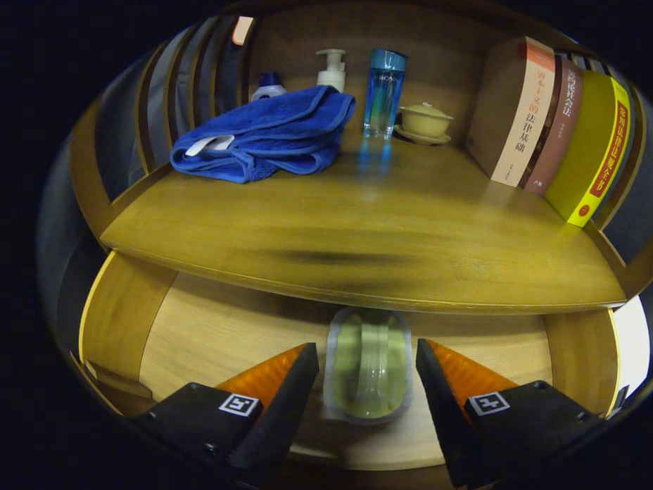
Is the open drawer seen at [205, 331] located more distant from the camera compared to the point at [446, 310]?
yes
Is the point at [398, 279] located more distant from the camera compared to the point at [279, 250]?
no
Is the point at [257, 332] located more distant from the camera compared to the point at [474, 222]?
yes
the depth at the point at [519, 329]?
184 millimetres
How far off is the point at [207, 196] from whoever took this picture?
193 millimetres
